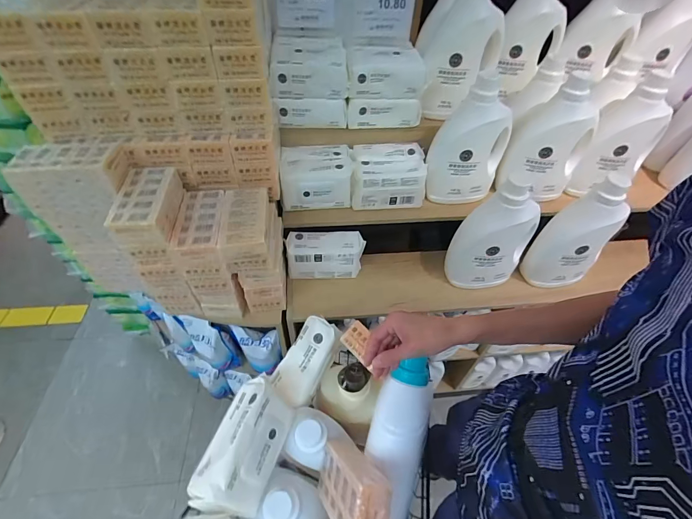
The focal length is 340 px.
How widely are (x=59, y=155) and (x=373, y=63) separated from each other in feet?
2.195

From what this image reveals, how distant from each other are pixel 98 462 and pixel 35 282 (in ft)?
4.606

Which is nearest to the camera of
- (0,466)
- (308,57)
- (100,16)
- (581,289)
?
(100,16)

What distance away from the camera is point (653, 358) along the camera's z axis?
225 millimetres

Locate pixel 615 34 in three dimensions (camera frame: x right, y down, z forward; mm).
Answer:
(752, -626, 944)

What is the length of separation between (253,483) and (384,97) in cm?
85.6

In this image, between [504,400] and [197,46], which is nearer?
[504,400]

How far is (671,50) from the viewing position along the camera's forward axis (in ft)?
3.188

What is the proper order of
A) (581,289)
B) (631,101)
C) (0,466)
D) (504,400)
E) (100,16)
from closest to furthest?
(504,400) < (100,16) < (631,101) < (581,289) < (0,466)

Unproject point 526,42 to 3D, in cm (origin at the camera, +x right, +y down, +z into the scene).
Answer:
(49.6, -59.6, 93.0)

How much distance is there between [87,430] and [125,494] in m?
0.279

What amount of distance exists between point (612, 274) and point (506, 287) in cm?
44.7

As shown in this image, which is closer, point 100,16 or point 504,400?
point 504,400

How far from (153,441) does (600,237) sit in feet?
5.074

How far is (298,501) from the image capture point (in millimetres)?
558

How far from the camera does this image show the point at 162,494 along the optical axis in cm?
117.4

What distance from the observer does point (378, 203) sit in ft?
2.922

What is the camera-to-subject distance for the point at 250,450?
1.827ft

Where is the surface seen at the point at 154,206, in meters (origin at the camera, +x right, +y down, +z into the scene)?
(-0.349, -0.097, 0.617)

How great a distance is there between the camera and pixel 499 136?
32.59 inches

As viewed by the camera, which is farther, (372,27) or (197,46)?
(372,27)

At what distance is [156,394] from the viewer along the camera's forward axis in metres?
1.345

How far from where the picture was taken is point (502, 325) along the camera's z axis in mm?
435
